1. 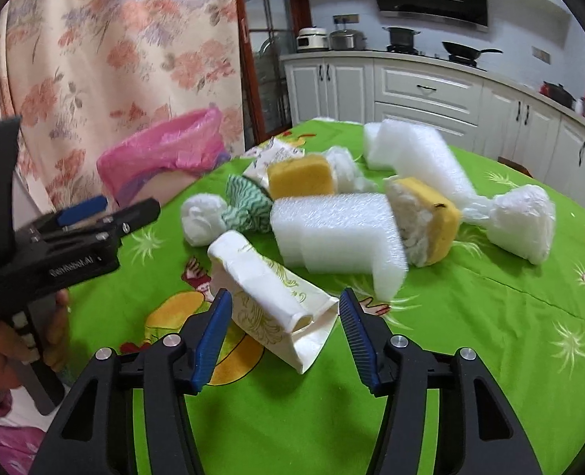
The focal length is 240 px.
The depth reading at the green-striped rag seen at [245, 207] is twenty centimetres.
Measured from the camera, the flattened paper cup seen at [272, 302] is eleven centimetres away.
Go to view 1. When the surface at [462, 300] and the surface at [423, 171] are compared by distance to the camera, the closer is the surface at [462, 300].
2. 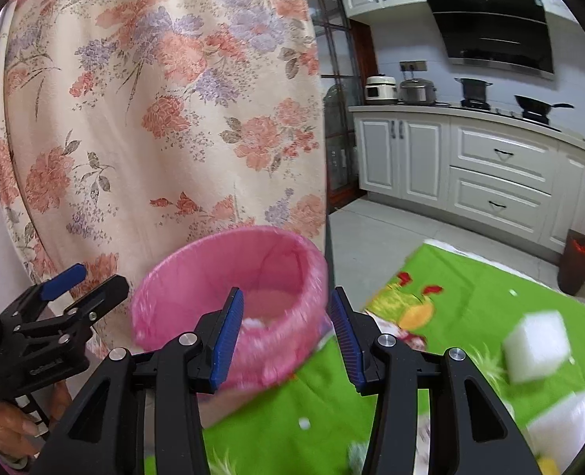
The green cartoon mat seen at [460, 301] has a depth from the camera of twenty-five centimetres.
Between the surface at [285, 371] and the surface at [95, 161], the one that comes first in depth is the surface at [285, 371].
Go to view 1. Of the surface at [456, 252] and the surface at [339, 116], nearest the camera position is the surface at [456, 252].
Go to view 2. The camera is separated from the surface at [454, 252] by thirty-four centimetres.
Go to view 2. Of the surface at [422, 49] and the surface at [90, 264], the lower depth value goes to the surface at [90, 264].
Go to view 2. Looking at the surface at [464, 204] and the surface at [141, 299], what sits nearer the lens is the surface at [141, 299].
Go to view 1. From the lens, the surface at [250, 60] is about one hundred fifty-two centimetres away.
